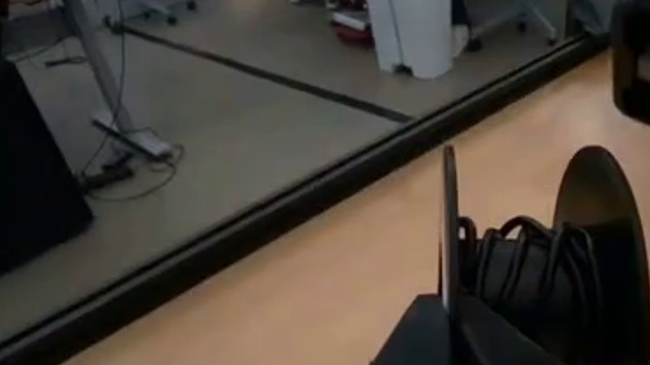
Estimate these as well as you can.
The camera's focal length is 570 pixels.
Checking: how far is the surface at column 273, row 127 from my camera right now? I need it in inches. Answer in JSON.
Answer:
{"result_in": 97.1}
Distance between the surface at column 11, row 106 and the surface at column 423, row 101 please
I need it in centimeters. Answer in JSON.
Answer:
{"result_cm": 148.4}
